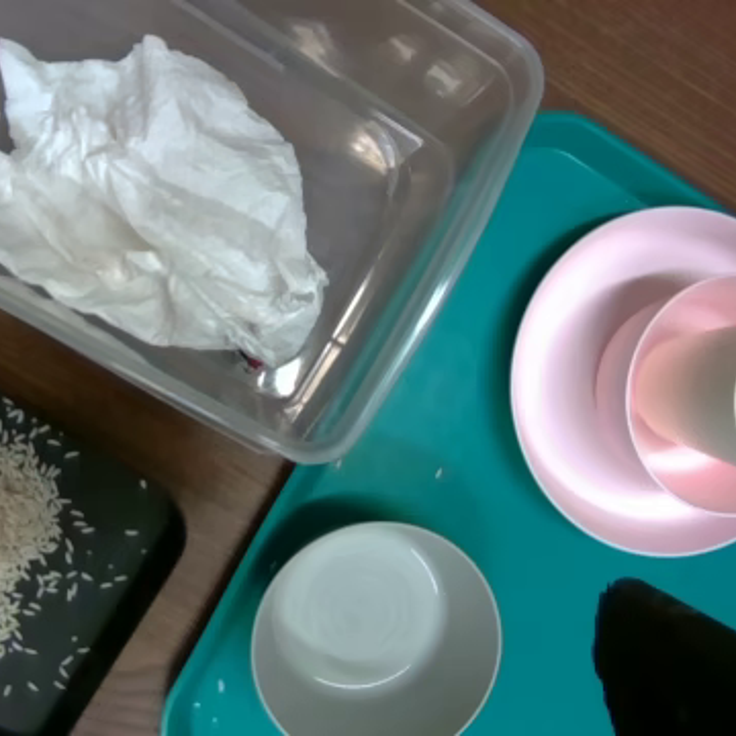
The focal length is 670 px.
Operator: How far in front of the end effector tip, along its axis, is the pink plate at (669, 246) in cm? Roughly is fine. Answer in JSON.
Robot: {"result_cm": 28}
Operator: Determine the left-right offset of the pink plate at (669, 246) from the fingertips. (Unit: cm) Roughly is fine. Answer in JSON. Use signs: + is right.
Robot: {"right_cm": 21}
